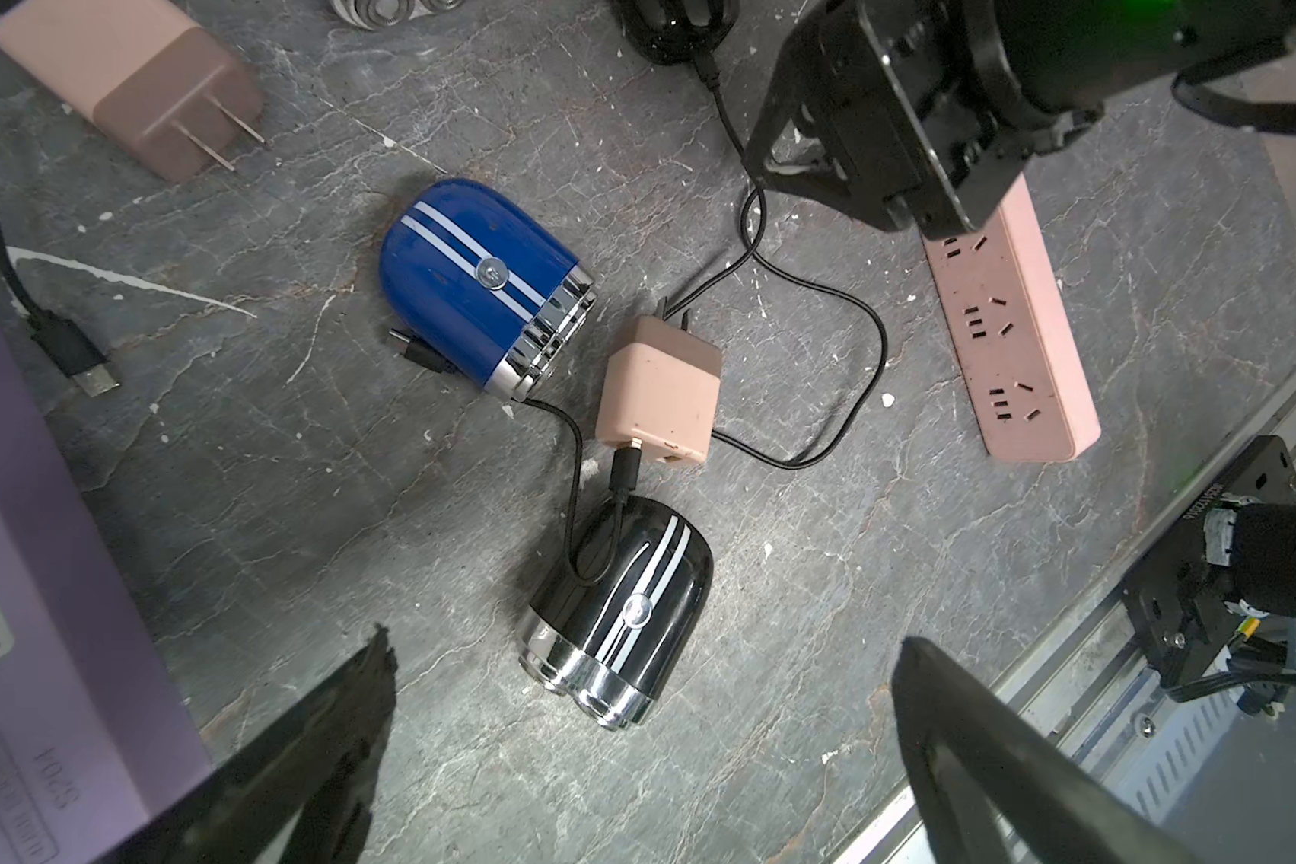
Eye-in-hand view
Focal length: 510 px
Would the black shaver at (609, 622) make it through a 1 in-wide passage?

No

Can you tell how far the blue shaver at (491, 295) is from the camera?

About 6.7 in

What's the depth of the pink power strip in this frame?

About 10.0 in

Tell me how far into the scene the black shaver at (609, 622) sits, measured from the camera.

About 6.7 in

